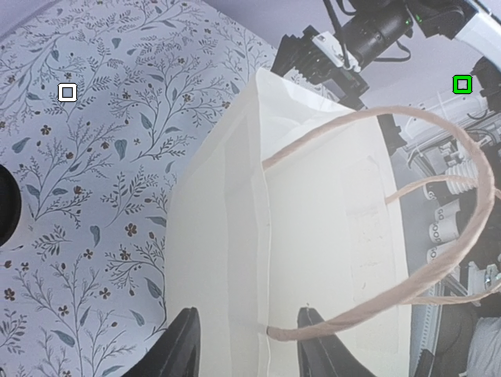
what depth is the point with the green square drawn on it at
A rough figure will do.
~36 centimeters
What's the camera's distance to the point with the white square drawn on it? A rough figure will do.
~34 centimeters
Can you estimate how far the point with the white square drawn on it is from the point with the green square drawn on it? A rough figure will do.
~69 centimeters
